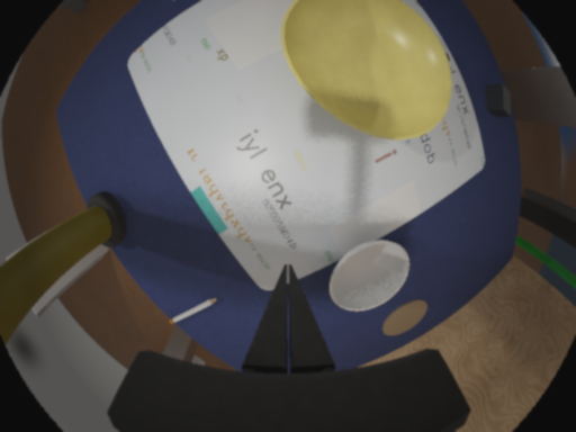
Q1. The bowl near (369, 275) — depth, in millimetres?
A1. approx. 249 mm

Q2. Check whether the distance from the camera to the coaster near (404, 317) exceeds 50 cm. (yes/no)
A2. no

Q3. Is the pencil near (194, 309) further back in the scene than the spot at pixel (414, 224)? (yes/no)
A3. yes

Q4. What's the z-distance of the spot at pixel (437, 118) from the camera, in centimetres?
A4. approx. 13.8 cm

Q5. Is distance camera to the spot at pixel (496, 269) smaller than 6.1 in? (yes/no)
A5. no

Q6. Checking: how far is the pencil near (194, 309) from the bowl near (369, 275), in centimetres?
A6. approx. 27.9 cm

